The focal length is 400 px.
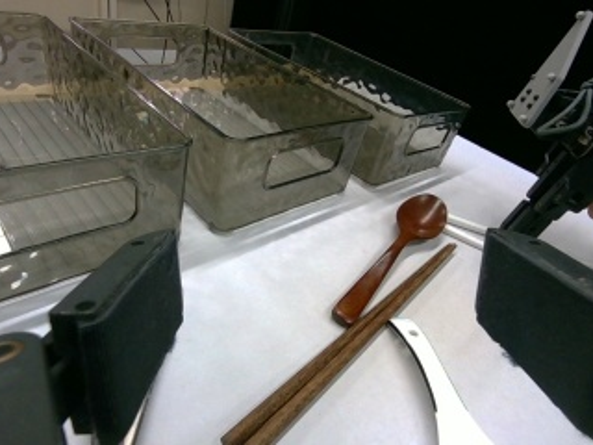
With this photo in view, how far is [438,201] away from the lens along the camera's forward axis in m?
0.351

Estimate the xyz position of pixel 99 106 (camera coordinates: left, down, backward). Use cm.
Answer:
(15.7, -9.2, -31.9)

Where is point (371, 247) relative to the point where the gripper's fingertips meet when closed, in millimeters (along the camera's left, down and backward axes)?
(-50, 12, -209)

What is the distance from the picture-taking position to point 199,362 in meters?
0.206

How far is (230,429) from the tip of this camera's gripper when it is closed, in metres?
0.118

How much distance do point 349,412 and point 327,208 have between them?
0.186m

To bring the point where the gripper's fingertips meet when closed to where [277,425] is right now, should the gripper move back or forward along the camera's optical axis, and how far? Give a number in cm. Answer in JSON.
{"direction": "forward", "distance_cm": 7.0}

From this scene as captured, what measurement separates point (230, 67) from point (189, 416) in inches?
15.98

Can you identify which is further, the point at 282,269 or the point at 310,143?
the point at 310,143

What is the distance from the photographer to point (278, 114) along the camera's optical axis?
1.449 ft

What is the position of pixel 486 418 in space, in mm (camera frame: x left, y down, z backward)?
(-104, 107, -218)

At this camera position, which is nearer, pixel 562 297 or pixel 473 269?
pixel 562 297

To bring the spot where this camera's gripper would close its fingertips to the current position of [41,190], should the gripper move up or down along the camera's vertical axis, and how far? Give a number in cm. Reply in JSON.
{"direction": "up", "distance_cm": 2.3}

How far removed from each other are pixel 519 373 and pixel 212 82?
0.449m

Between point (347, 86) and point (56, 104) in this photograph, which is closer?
point (56, 104)

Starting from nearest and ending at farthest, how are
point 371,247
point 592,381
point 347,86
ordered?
point 592,381, point 371,247, point 347,86

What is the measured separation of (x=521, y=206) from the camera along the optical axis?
0.361 meters

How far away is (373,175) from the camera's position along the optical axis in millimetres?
394

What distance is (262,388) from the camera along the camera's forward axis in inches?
7.97

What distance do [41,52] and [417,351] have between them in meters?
0.414

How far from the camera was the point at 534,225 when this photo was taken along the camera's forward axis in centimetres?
34.9

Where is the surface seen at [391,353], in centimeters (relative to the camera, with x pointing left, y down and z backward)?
(-5.7, 7.8, -24.0)

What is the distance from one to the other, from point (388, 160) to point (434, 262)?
0.116m

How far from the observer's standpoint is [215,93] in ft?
1.657

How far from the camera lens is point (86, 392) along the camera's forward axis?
0.065 meters

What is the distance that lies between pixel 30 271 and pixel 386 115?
0.294 metres

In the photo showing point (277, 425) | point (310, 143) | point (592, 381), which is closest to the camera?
point (592, 381)
